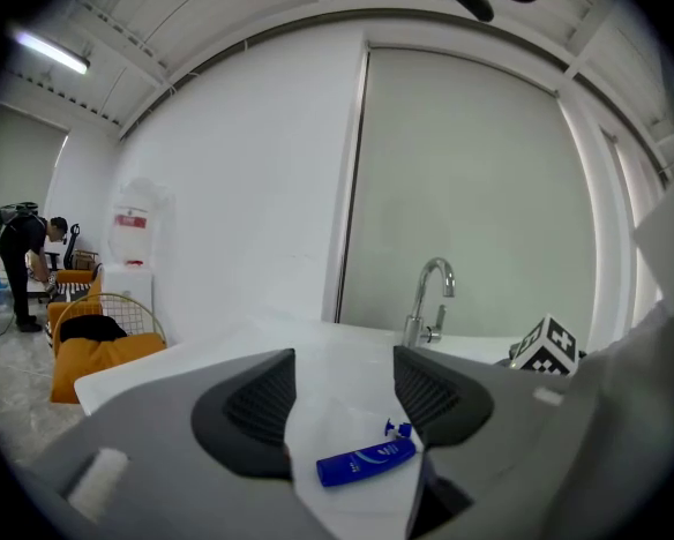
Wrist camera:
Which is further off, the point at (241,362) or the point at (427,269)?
The point at (427,269).

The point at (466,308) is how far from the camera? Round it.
About 22 inches.

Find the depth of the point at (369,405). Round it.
About 14 inches.

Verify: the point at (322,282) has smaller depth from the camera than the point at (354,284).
Yep.

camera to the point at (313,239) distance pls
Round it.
About 20 inches.

